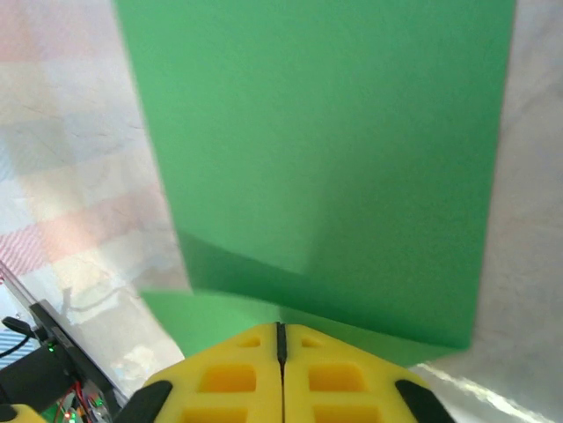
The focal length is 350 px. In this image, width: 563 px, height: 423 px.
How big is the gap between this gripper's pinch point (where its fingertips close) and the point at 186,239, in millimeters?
60

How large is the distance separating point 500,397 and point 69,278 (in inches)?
11.81

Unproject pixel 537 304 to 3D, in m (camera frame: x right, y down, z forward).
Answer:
(0.047, 0.016, 0.061)

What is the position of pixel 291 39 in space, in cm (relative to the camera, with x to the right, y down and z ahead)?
(0.3, -3.7, 7.4)

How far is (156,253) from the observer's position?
157mm

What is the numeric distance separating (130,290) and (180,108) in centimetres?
12.9

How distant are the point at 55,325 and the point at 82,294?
7.20 inches

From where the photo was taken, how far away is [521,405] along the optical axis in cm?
7.0

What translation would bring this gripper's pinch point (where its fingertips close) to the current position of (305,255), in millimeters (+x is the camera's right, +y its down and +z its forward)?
(6, -23, 2)

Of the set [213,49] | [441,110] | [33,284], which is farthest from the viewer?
[33,284]

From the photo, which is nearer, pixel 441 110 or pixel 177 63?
pixel 441 110

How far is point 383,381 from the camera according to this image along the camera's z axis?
0.063 meters

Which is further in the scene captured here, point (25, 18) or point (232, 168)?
point (25, 18)

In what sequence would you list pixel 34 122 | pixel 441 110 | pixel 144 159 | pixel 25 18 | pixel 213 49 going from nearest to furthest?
1. pixel 441 110
2. pixel 213 49
3. pixel 144 159
4. pixel 25 18
5. pixel 34 122

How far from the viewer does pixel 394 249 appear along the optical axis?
76mm

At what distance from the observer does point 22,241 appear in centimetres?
35.6

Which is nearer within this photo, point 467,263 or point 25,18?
point 467,263

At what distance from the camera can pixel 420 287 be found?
0.247 ft

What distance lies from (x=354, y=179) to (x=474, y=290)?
3.3 centimetres

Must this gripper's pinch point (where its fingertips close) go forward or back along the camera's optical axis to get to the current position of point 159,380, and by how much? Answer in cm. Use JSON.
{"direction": "back", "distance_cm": 2.8}

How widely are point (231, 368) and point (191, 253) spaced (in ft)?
0.232

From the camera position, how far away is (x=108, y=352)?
0.950 feet

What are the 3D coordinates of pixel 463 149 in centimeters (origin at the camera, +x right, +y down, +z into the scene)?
(3.3, -1.1, 6.0)

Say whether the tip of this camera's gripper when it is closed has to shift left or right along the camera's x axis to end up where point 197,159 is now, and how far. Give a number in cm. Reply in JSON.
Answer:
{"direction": "left", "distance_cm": 2.7}

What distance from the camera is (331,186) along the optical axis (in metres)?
0.081

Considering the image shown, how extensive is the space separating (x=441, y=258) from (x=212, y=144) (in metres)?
0.069

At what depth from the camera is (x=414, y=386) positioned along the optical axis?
0.061m
